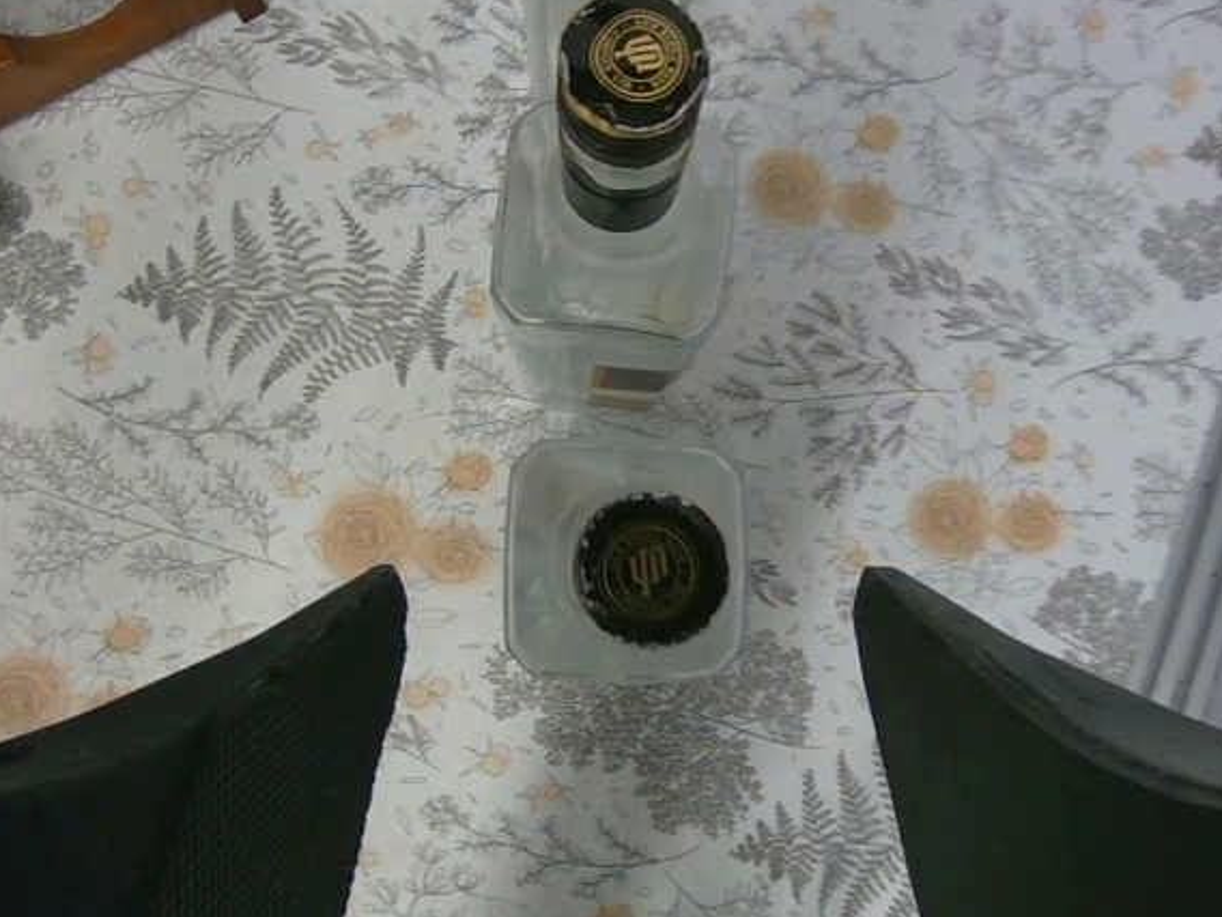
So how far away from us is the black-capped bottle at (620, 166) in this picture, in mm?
Approximately 186mm.
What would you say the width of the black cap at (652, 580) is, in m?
Approximately 0.027m.
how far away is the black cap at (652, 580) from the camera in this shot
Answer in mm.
Approximately 164mm.
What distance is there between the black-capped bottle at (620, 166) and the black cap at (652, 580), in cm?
Approximately 8.3cm.
